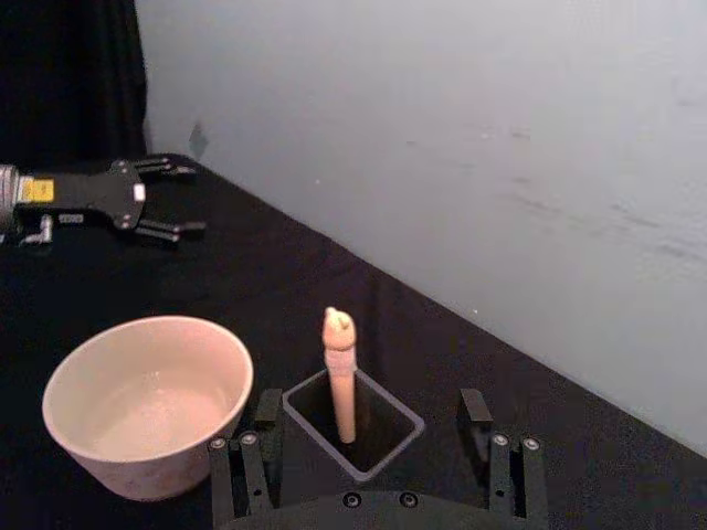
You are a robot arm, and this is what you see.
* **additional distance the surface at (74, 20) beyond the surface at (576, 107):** 43.4 cm
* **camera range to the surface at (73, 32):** 82.5 cm
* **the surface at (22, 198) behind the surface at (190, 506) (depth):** 5.5 cm
